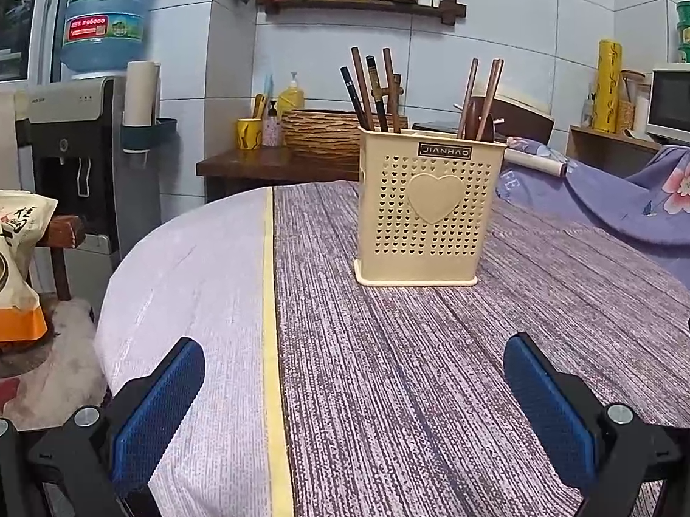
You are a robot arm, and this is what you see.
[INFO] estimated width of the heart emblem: 5.2 centimeters.
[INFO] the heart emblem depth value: 35.2 centimeters.
